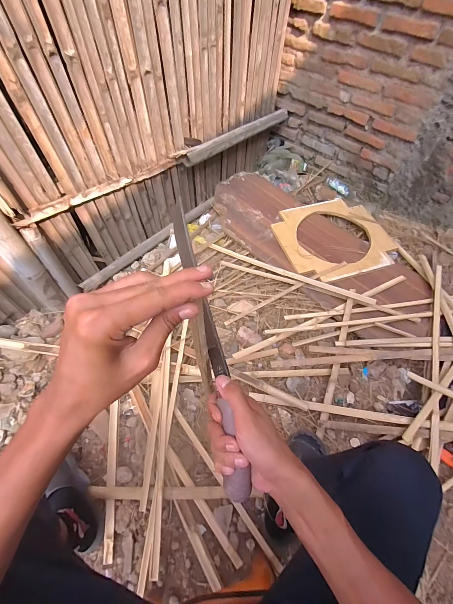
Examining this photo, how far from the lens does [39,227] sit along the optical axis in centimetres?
89.4

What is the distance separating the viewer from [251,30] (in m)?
1.09

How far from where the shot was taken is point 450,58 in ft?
3.36

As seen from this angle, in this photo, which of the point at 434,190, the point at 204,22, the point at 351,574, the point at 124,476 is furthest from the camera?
the point at 434,190

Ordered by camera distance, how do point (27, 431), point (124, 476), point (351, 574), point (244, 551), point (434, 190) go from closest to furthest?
1. point (27, 431)
2. point (351, 574)
3. point (244, 551)
4. point (124, 476)
5. point (434, 190)

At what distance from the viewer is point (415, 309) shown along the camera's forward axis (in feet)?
3.50

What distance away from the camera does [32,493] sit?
0.23 meters

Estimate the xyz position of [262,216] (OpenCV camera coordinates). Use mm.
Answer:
(171, -413, 1353)

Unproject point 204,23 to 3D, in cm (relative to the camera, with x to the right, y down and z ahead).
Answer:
(-7.3, -93.4, 94.4)

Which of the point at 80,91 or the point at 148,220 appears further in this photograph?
the point at 148,220

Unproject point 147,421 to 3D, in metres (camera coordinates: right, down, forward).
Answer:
(-0.239, 0.362, 0.855)

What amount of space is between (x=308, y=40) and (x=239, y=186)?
27.35 inches

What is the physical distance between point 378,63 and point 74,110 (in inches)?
47.39

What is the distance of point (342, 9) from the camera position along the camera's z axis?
3.780ft

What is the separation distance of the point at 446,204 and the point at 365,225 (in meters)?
0.39

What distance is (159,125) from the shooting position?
3.362 feet

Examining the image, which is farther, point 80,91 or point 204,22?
point 204,22

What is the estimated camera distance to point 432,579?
71.6cm

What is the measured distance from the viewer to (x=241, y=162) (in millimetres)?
1515

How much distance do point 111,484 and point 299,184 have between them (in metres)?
1.55

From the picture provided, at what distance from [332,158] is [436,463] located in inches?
55.54

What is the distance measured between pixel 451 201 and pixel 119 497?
172.0cm

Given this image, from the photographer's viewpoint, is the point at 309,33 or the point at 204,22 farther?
the point at 309,33
